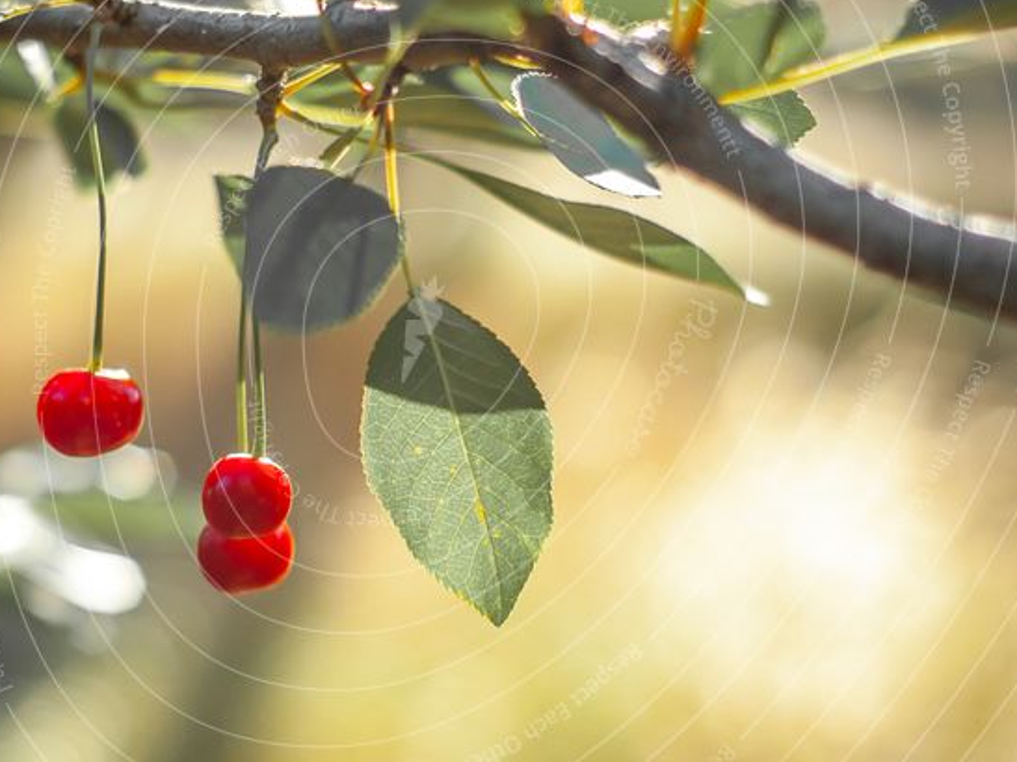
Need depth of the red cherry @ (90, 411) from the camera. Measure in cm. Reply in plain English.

Estimated at 30.9 cm.

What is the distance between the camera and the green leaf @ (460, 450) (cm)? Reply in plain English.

Roughly 28.9 cm from the viewpoint.

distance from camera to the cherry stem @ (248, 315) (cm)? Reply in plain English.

Around 30.4 cm.

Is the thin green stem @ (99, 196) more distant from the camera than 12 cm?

yes

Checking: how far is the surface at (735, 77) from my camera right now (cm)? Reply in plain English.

The surface at (735, 77) sits about 31.0 cm away.

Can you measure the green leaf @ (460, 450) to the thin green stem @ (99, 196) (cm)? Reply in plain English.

I get 6.5 cm.

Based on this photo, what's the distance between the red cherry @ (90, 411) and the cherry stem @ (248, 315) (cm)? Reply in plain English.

Looks like 2.9 cm.

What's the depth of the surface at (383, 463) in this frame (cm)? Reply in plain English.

Somewhere near 29.0 cm.

